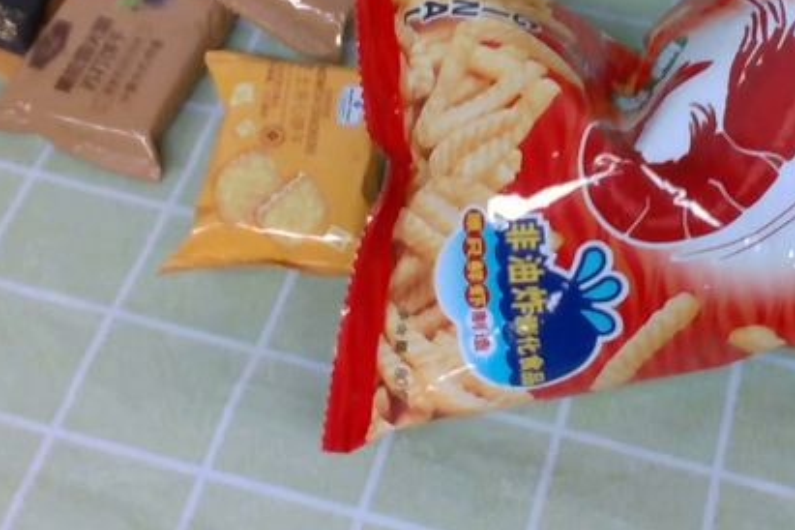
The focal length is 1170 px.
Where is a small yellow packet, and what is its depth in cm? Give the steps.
Pixel: (289, 190)
Edges: (262, 264), (304, 65)
Size in pixels = √((304 − 262)² + (264 − 65)²) = 203 px
Actual size ≈ 6.7 cm
Distance from the camera = focal length × actual size / size in pixels = 1170 × 6.7 / 203 = 38.6 cm
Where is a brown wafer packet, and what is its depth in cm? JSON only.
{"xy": [109, 74], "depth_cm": 38.9}
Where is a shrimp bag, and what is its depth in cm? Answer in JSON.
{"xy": [602, 217], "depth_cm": 30.5}
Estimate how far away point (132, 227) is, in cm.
38.1
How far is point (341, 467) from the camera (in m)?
0.342
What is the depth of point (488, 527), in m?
0.334
